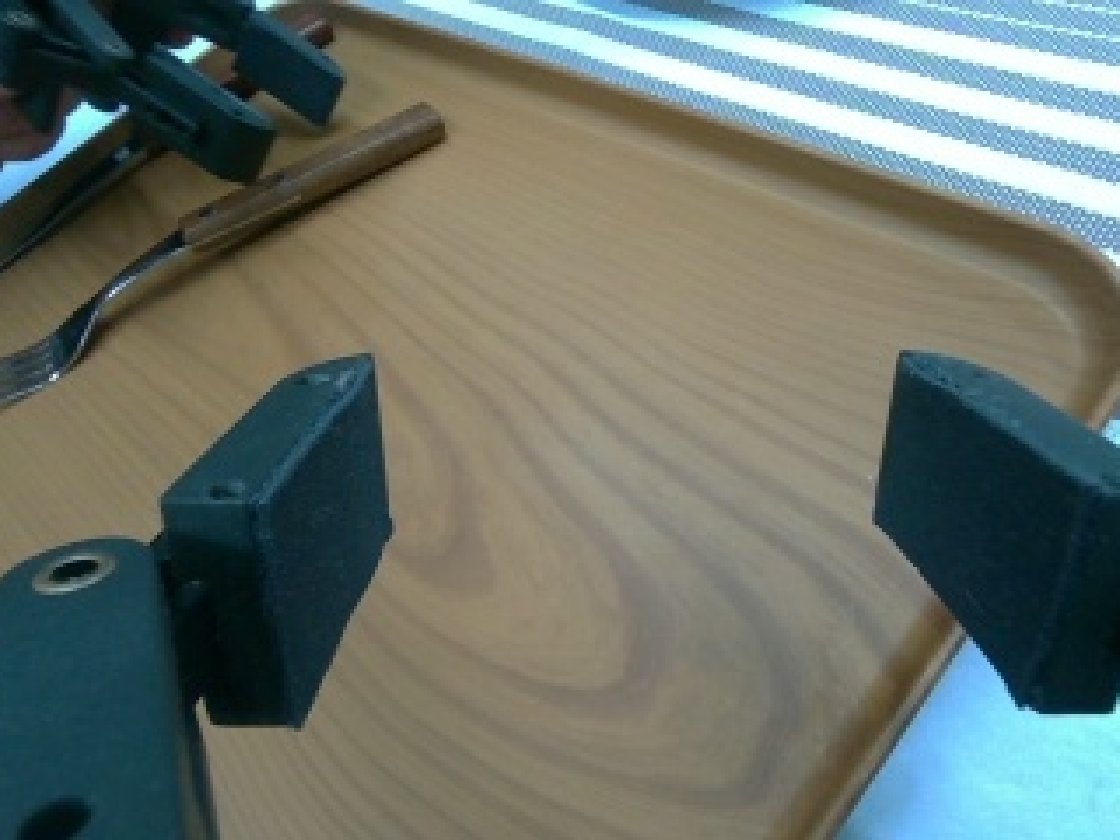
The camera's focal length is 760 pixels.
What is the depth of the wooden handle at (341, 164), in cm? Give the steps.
Real span ≈ 9.7 cm
Opposite edges: (185, 240), (437, 118)
Span in the image = √((437 − 185)² + (240 − 118)²) = 280 px
Distance from the camera = focal length × real span ÷ span in the image = 760 × 9.7 ÷ 280 = 26.3 cm
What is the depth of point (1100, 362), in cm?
16.5
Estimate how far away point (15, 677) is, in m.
0.056
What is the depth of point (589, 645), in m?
0.163
